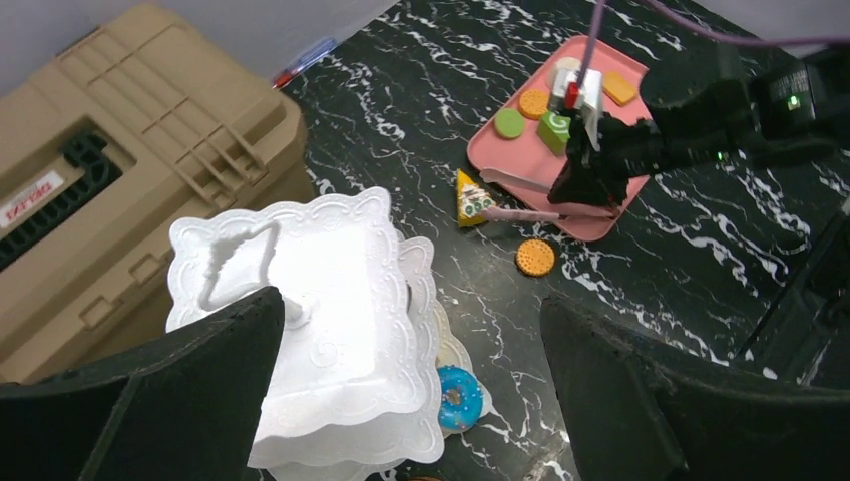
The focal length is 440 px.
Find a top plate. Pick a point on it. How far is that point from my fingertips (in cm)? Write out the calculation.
Where the fingertips would meet: pixel (410, 296), depth ≈ 14.9 cm
Top plate: pixel (314, 250), depth ≈ 28.3 cm
Ahead = object depth - fingertip depth = 28.3 - 14.9 = 13.4 cm
Right of the fingertips ≈ -6.5 cm
Down from the fingertips ≈ -1.4 cm
Straight-line distance = √(ahead² + right² + down²) = √(13.4² + (-6.5)² + (-1.4)²) = 15.0 cm
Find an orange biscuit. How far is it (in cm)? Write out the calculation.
Pixel: (535, 253)
Edge pixels: (516, 257), (554, 257)
Apparent span = 554 - 516 = 38 px
Real span ≈ 4.8 cm
Depth = focal length × real span / apparent span = 440 × 4.8 / 38 = 55.6 cm
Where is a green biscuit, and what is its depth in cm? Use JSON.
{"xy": [508, 122], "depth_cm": 61.4}
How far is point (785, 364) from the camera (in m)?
0.502
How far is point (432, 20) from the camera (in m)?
0.711
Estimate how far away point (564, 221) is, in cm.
56.7
